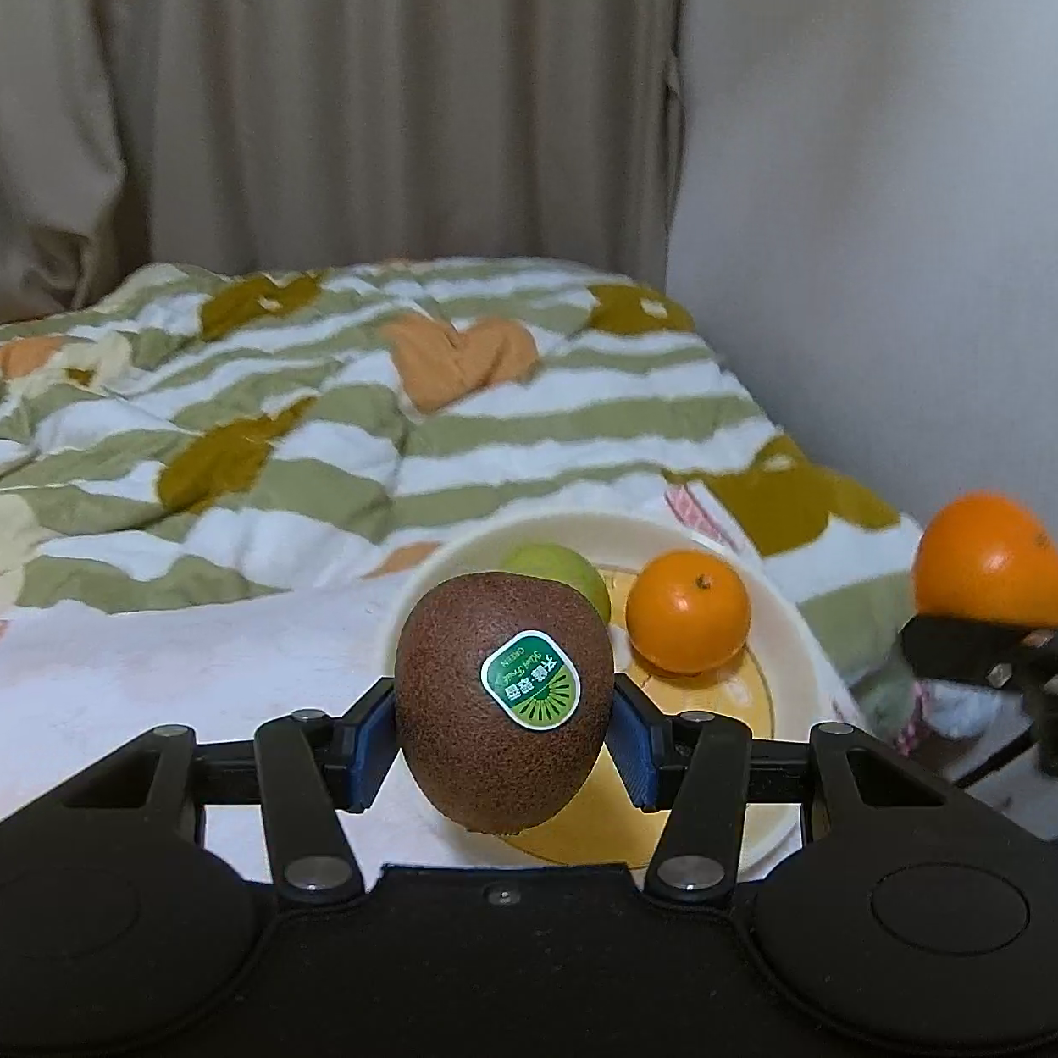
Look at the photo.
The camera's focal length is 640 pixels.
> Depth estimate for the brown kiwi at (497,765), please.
~12.2 cm.
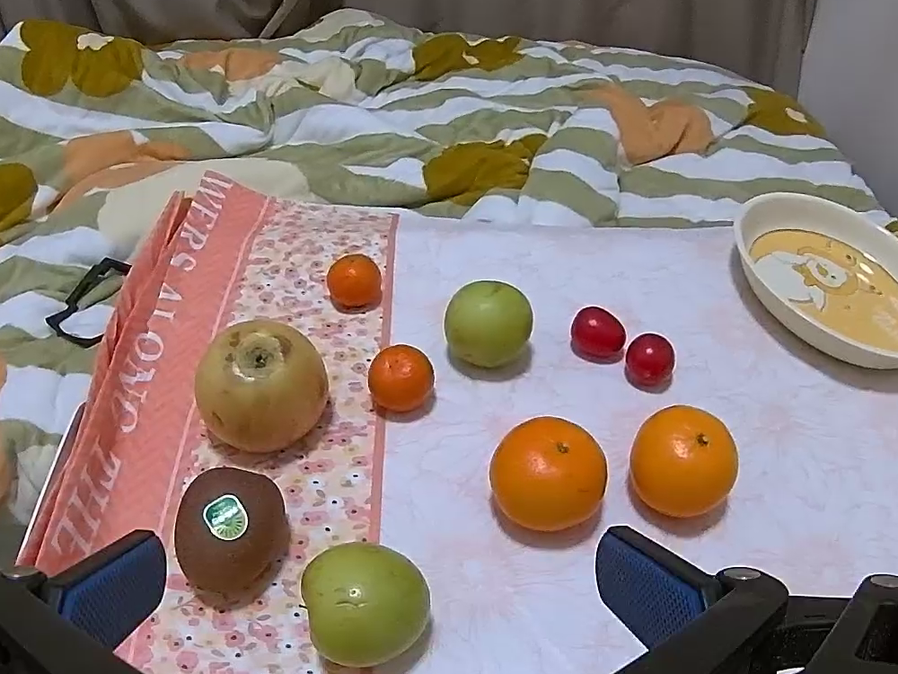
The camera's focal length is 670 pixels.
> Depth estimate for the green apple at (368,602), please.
~25.8 cm.
